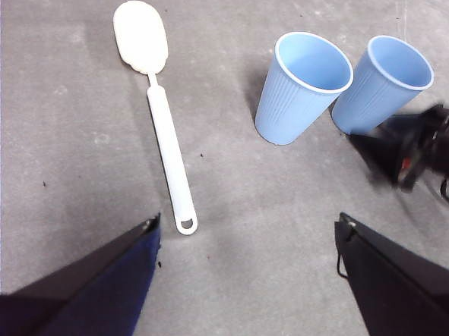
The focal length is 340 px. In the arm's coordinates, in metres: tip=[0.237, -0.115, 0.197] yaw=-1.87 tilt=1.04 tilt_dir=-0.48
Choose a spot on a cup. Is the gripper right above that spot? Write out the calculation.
Cup: at (381, 84)
Spot straight below the gripper: (182, 328)
Gap right in the picture ≈ 0.172 m
Gap up in the picture ≈ 0.227 m
Picture right, in the arm's axes = (cos(yaw), sin(yaw)) = (cos(-1.87), sin(-1.87)) = (-0.295, -0.956)
Picture up, in the arm's axes = (-sin(yaw), cos(yaw)) = (0.956, -0.295)
Move = gap right · picture right + gap up · picture up = 0.172 · (-0.295, -0.956) + 0.227 · (0.956, -0.295) = (0.166, -0.231) m
Goal = tip + move = (0.237, -0.115) + (0.166, -0.231) = (0.403, -0.346) m
Length of the move = √(0.166² + (-0.231)²) = 0.284 m
Lined up (within 0.02 m)? 0.284 ≥ 0.02, so no
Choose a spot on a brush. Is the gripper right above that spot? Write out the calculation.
Brush: at (163, 136)
Spot straight below the gripper: (182, 328)
Gap right in the picture ≈ -0.042 m
Gap up in the picture ≈ 0.167 m
Picture right, in the arm's axes = (cos(yaw), sin(yaw)) = (cos(-1.87), sin(-1.87)) = (-0.295, -0.956)
Picture up, in the arm's axes = (-sin(yaw), cos(yaw)) = (0.956, -0.295)
Move = gap right · picture right + gap up · picture up = -0.042 · (-0.295, -0.956) + 0.167 · (0.956, -0.295) = (0.172, -0.009) m
Goal = tip + move = (0.237, -0.115) + (0.172, -0.009) = (0.409, -0.124) m
Length of the move = √(0.172² + (-0.009)²) = 0.172 m
Lined up (within 0.02 m)? 0.172 ≥ 0.02, so no
